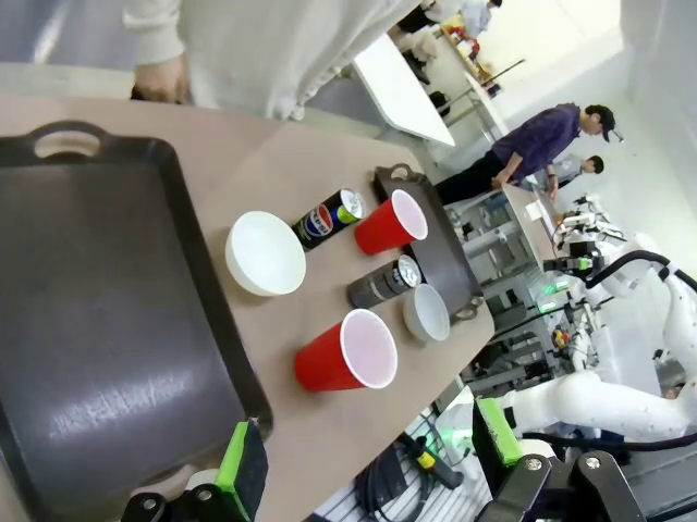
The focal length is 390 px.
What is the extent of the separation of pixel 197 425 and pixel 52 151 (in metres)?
0.355

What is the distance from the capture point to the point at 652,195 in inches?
119.17

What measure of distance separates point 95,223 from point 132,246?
0.053 meters

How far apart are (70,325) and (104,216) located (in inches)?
5.46

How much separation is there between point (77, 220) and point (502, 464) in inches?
17.33

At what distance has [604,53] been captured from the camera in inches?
105.07

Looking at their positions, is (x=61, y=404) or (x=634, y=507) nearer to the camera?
(x=634, y=507)

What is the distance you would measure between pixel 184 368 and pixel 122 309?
9.6 centimetres

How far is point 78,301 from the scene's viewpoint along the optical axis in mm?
333

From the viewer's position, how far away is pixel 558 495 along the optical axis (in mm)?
77

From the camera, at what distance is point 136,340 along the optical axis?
37.2 cm

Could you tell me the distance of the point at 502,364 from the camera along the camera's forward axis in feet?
5.300

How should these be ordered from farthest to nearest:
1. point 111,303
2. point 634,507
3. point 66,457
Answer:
point 111,303 → point 66,457 → point 634,507

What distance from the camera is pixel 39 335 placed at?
0.286 m

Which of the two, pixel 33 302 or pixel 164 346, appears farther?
pixel 164 346

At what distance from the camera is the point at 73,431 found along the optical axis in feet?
0.920

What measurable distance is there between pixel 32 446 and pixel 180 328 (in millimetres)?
220

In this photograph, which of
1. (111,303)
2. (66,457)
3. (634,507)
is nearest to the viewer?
(634,507)

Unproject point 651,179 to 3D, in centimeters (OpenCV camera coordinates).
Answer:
(312.9, -89.9, 301.1)

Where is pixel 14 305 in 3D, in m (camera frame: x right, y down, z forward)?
(-0.297, 0.032, 0.273)

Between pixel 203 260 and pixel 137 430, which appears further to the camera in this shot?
pixel 203 260

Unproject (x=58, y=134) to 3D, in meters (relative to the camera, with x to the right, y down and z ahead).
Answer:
(-0.334, -0.161, 0.366)

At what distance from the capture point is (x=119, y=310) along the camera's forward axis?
0.369 meters
